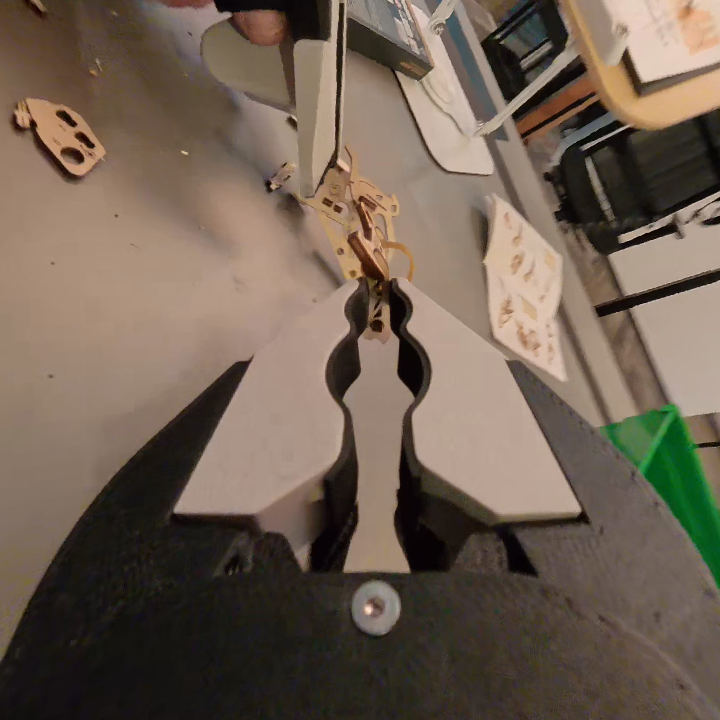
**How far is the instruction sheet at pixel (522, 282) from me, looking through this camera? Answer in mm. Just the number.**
461

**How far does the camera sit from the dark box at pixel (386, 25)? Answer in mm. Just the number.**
341

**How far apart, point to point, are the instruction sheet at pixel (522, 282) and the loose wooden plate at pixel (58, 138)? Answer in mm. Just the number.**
430

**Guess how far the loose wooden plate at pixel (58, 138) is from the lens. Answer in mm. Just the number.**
161

